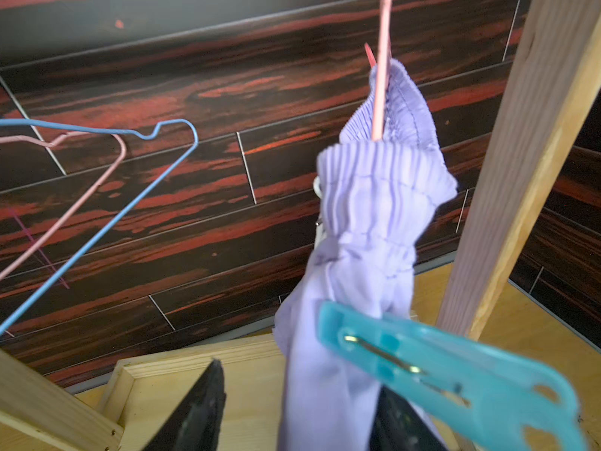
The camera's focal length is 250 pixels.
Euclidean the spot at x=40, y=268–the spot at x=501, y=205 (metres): 0.546
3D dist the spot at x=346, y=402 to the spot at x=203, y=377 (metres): 0.044
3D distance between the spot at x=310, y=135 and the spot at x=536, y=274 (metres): 0.526
